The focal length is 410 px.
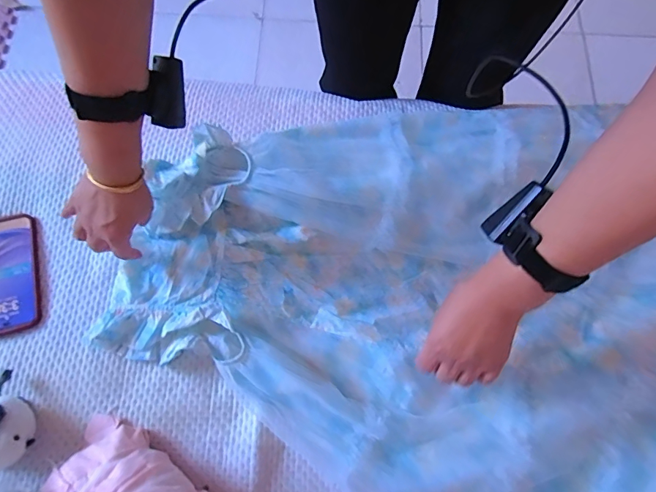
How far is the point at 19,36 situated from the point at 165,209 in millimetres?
1265

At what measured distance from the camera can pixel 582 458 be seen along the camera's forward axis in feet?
1.737

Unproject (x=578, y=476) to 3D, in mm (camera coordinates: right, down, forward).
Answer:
(303, 280, 522)

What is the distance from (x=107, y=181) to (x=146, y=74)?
0.387 ft

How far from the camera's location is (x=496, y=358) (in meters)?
0.447

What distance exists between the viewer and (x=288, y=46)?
4.799 feet

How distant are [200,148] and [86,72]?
0.226 meters

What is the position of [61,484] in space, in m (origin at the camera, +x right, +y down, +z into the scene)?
(-0.303, 0.271, 0.452)

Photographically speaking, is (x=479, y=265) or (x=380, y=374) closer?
(x=380, y=374)

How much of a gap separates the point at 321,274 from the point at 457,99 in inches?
16.00

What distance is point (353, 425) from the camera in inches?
19.63

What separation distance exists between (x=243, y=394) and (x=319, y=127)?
0.403 m

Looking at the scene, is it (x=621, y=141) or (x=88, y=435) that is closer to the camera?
(x=621, y=141)

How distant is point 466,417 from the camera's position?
1.717ft

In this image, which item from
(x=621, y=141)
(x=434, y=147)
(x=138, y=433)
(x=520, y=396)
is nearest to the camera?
(x=621, y=141)

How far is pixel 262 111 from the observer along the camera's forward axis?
0.667 m

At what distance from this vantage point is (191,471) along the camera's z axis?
1.661 ft

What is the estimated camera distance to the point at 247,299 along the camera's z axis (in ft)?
1.835

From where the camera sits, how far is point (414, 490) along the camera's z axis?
19.02 inches

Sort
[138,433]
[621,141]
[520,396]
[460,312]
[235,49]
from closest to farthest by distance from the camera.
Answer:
1. [621,141]
2. [460,312]
3. [138,433]
4. [520,396]
5. [235,49]

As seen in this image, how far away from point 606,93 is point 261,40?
1.143m

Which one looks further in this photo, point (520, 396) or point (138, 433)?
point (520, 396)

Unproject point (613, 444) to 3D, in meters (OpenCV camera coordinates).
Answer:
(0.352, 0.246, 0.536)
